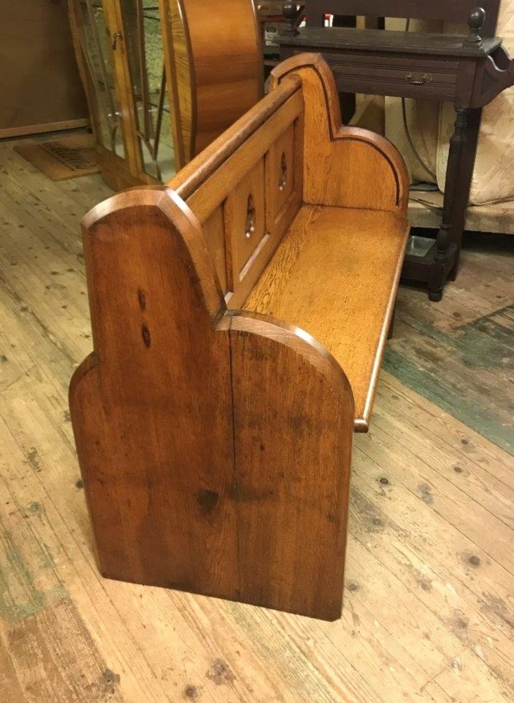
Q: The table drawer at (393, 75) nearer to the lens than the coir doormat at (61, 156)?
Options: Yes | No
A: Yes
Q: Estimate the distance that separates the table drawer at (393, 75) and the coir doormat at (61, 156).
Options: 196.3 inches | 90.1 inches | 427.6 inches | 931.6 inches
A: 90.1 inches
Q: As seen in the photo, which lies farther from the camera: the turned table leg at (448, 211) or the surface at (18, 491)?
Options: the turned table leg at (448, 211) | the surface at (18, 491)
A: the turned table leg at (448, 211)
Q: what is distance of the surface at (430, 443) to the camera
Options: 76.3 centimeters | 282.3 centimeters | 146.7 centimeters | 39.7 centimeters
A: 282.3 centimeters
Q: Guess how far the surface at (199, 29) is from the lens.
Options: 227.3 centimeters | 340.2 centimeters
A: 340.2 centimeters
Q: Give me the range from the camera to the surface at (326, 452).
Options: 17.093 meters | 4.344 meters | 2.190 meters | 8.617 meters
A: 2.190 meters
